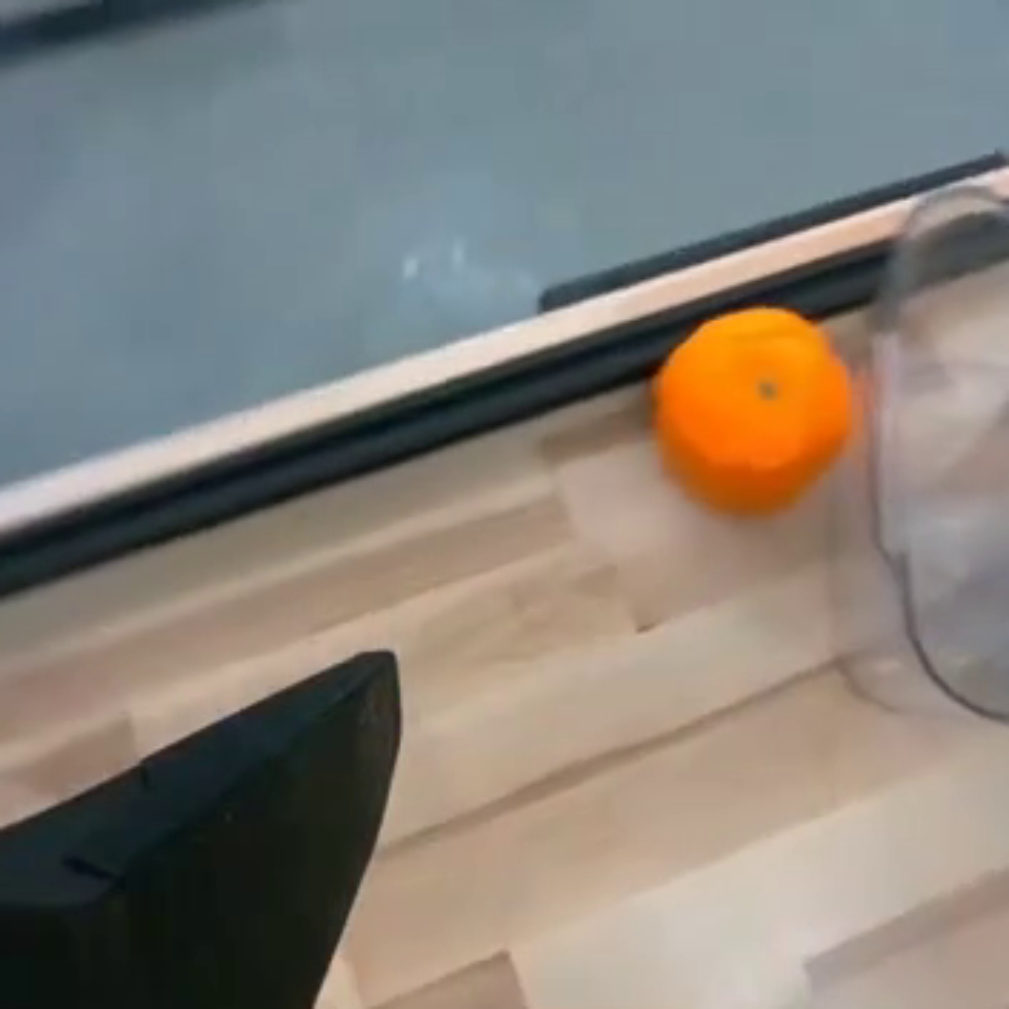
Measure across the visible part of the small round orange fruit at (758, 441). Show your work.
Actual size ≈ 7.7 cm
Edges: (758, 307), (758, 515)
Apparent size = 515 - 307 = 208 px
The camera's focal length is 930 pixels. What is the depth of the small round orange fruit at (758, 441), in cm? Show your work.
Depth = focal length × actual size / apparent size = 930 × 7.7 / 208 = 34.4 cm
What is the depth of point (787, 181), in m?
1.393
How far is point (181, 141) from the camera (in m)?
1.369
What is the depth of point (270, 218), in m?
1.339
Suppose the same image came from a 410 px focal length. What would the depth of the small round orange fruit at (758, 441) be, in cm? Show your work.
Depth = focal length × actual size / apparent size = 410 × 7.7 / 208 = 15.2 cm
